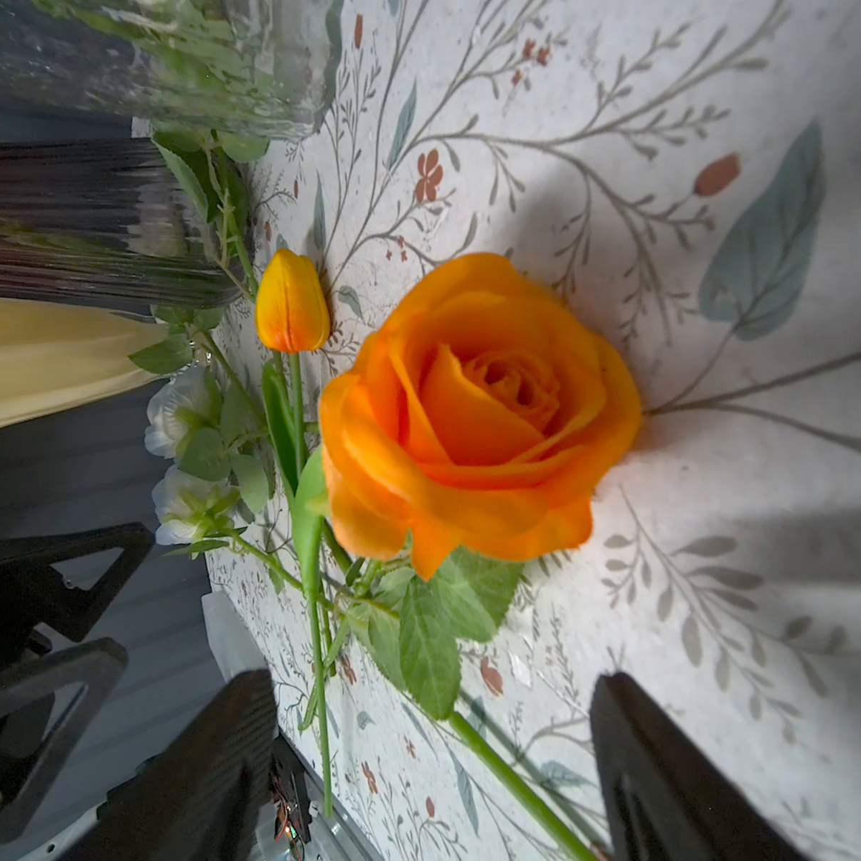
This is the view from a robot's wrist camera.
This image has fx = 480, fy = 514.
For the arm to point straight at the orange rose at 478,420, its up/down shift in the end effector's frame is 4 cm up.
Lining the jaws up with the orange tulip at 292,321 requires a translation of 7 cm to the left and 3 cm up.
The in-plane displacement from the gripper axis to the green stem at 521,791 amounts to 3 cm to the right and 9 cm down.
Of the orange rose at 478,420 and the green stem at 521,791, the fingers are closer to the orange rose.
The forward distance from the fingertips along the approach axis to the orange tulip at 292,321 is 16 cm.
